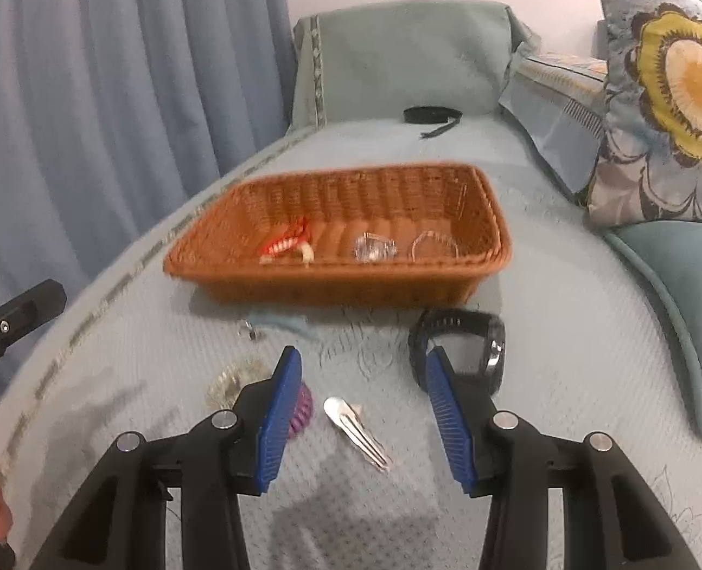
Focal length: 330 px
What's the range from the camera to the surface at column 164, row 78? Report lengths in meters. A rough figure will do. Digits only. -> 0.62
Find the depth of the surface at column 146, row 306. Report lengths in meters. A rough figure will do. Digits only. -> 0.33
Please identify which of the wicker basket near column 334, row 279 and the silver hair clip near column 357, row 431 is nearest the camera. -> silver hair clip
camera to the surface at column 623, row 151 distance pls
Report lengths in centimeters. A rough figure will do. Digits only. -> 25
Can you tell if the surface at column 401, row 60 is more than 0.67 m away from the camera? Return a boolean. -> true
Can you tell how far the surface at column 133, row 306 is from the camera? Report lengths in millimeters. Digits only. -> 337
